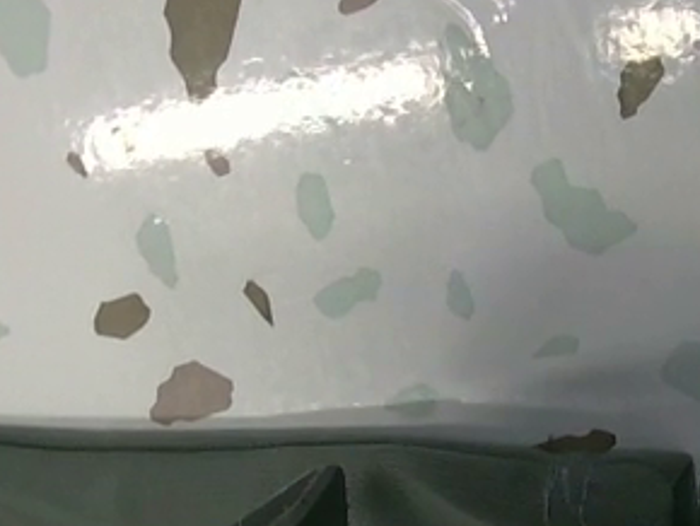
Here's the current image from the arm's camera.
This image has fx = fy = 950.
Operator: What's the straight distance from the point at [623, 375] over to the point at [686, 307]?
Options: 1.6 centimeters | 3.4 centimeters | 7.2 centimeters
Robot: 1.6 centimeters
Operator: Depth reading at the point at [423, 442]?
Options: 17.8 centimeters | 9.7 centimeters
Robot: 17.8 centimeters
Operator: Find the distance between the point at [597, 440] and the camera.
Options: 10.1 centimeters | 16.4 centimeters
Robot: 16.4 centimeters
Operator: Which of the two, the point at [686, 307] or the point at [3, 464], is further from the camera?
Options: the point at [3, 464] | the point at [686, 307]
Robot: the point at [3, 464]
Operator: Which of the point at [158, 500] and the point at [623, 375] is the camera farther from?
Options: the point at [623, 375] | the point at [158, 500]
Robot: the point at [158, 500]
